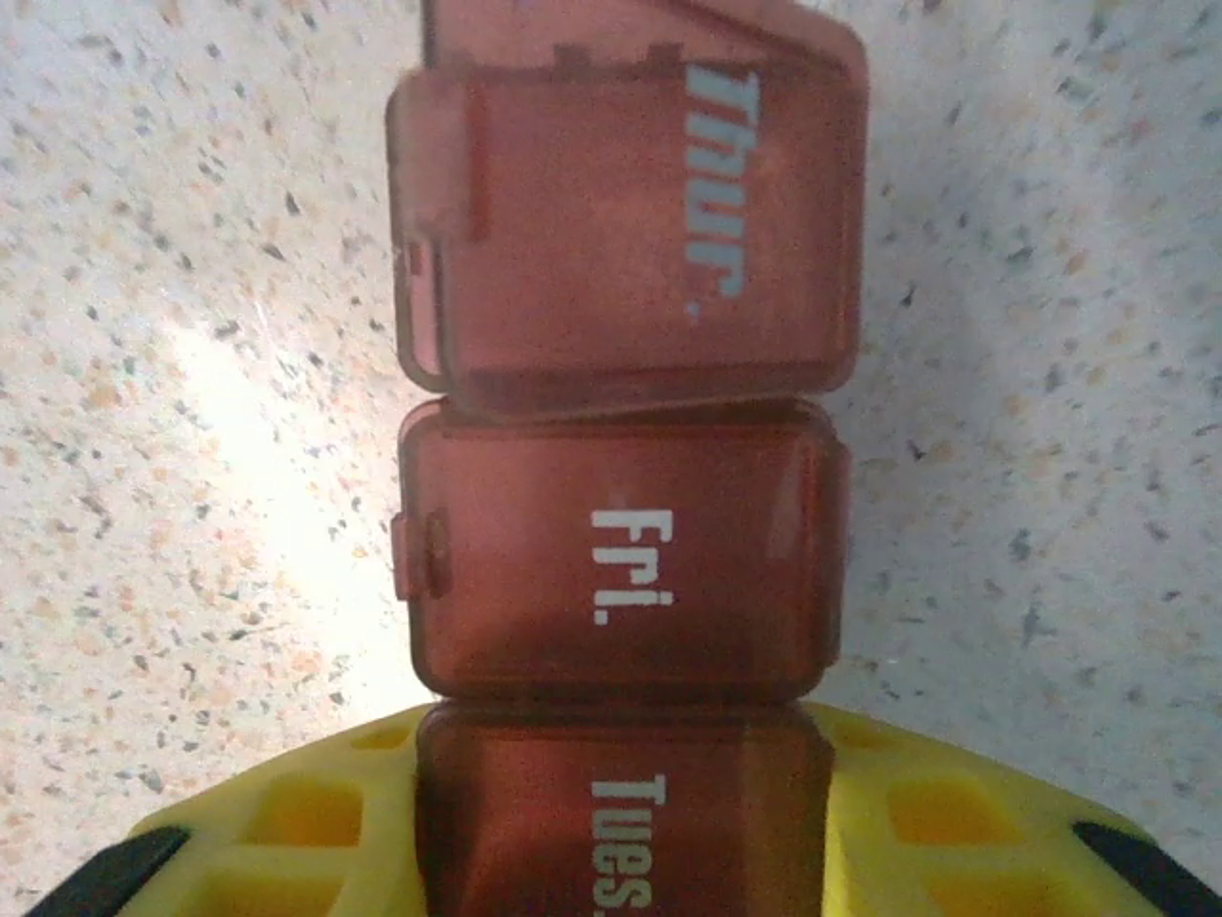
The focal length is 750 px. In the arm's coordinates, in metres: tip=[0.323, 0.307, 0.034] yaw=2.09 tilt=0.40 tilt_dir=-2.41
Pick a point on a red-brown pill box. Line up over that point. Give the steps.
Red-brown pill box: pixel (623, 575)
Where the gripper would land: (624, 743)
Gap right in the picture ≈ 0.002 m
Gap up in the picture ≈ 0.026 m
Picture right, in the arm's axes = (cos(yaw), sin(yaw)) = (cos(2.09), sin(2.09)) = (-0.496, 0.868)
Picture up, in the arm's axes = (-sin(yaw), cos(yaw)) = (-0.868, -0.496)
Move = gap right * picture right + gap up * picture up = 0.002 * (-0.496, 0.868) + 0.026 * (-0.868, -0.496) = (-0.024, -0.011) m
Goal = tip + move = (0.323, 0.307) + (-0.024, -0.011) = (0.299, 0.296) m
Distance to move = sqrt((-0.024)^2 + (-0.011)^2) = 0.026 m
Lined up before moving (within 0.02 m)? 0.026 >= 0.02, so no
